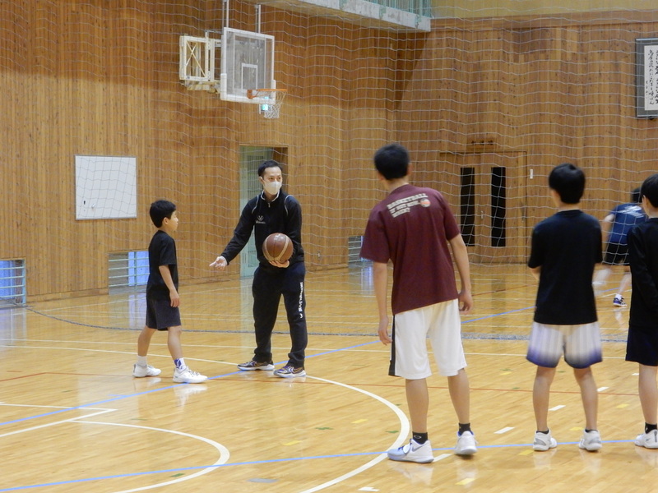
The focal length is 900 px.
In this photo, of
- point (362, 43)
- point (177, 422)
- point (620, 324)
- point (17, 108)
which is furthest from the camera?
point (362, 43)

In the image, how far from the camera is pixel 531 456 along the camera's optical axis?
4.61m

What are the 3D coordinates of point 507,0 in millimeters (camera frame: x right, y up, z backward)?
(3654, 5032, -18469)

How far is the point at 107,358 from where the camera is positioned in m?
8.24

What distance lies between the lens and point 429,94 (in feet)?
63.1

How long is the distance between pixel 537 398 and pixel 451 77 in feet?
49.5

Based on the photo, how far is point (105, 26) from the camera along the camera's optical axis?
46.8 ft

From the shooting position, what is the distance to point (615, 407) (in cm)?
572

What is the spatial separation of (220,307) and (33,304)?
2.97 metres

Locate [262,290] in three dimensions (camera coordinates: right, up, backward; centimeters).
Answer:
(-53, -35, -720)

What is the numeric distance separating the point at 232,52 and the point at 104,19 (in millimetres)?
2317

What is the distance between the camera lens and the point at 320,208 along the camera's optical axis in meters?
18.1

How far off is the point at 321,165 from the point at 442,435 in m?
13.4

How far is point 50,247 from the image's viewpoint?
13664 millimetres

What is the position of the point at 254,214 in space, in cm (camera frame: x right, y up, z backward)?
(-60, 25, -727)

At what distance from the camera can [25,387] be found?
6.93 m

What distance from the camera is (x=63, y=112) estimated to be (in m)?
13.8

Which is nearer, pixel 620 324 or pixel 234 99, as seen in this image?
pixel 620 324

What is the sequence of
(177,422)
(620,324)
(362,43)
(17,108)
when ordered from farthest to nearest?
(362,43), (17,108), (620,324), (177,422)

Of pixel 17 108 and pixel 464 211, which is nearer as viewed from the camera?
pixel 17 108

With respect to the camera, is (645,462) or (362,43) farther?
(362,43)

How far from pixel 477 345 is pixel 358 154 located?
10723mm

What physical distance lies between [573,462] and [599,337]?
631 millimetres
